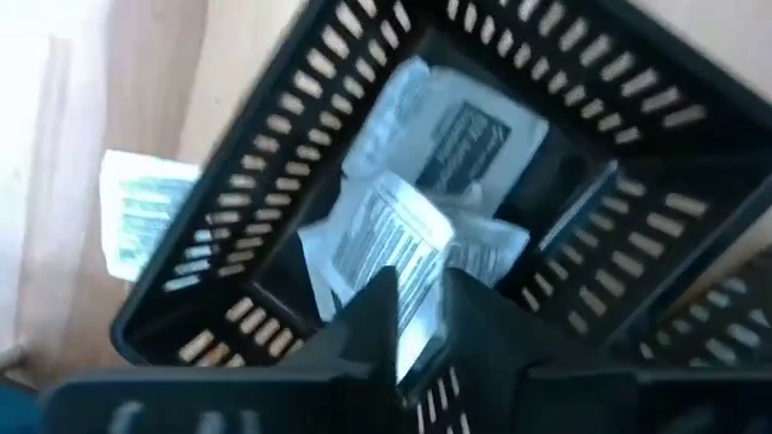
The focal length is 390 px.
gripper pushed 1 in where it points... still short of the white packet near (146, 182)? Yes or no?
yes
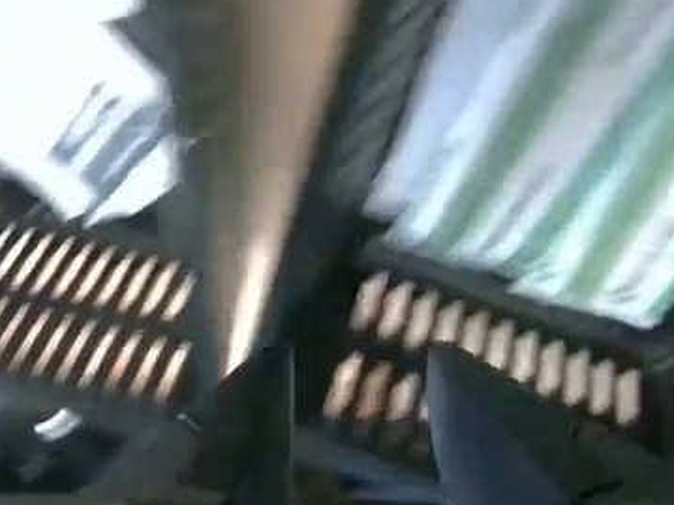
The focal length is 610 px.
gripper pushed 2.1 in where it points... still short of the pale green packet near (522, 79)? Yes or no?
no
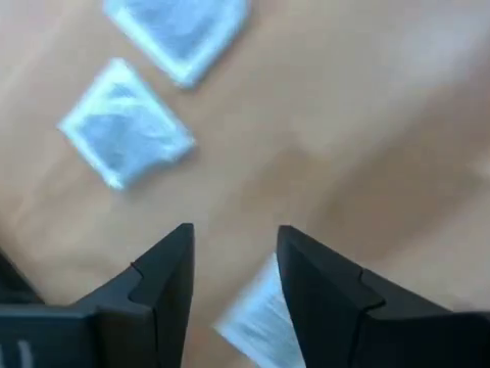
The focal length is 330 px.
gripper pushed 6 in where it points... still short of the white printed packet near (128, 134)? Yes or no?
no
